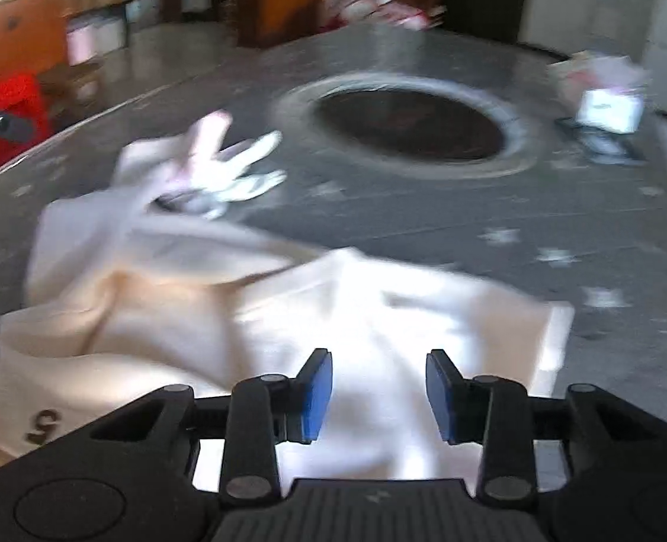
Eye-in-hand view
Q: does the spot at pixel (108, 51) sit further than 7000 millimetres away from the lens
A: no
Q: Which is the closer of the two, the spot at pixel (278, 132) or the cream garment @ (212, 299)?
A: cream garment @ (212, 299)
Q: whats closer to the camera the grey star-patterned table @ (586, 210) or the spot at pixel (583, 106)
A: grey star-patterned table @ (586, 210)
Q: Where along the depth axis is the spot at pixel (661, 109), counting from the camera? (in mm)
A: 2808
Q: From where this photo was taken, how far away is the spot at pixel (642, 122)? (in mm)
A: 568
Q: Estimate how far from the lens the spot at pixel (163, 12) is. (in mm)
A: 4002
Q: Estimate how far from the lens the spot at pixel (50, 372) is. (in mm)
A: 177
